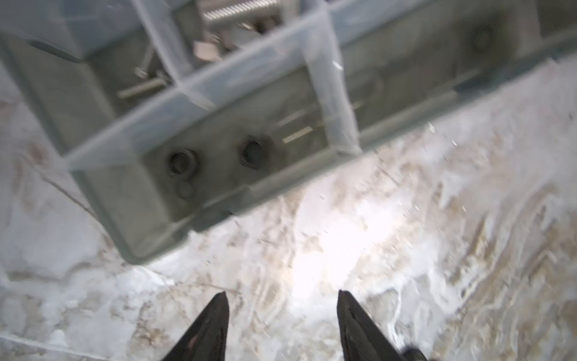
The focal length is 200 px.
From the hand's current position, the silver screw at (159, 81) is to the left.
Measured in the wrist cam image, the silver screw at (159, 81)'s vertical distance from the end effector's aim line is 87mm up.
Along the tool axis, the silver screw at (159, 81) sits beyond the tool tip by 98mm.
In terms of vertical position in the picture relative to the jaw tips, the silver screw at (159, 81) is further up.
